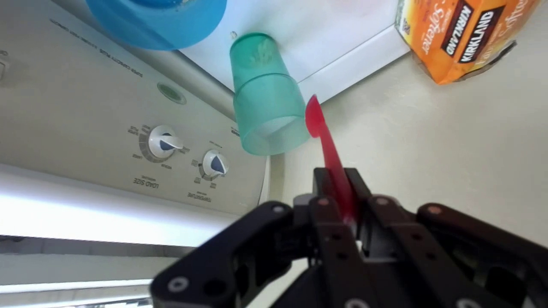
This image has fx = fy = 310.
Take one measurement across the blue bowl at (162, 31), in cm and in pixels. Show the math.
Actual span ≈ 10.8 cm
Opposite edges: (100, 25), (217, 25)
Span in the image = 217 - 100 = 117 px
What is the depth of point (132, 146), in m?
0.344
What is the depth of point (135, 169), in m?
0.351
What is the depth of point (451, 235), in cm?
11.1
